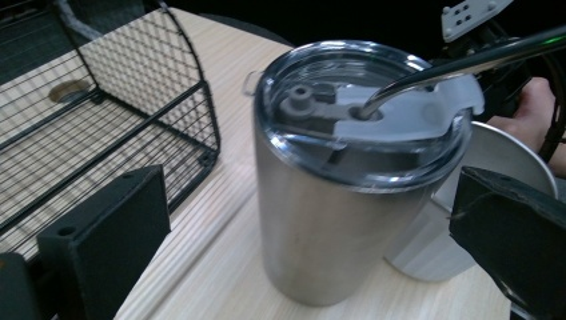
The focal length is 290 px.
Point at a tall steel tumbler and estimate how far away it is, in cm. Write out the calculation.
Location: (325, 210)
Edges: (255, 141), (423, 203)
Apparent size = √((423 − 255)² + (203 − 141)²) = 179 px
Real size ≈ 6.9 cm
Distance from the camera = focal length × real size / apparent size = 290 × 6.9 / 179 = 11.2 cm
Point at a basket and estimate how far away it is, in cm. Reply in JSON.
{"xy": [107, 107], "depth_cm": 35.0}
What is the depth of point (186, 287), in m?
0.227
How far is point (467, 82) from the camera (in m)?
0.109
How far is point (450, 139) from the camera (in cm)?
10.7
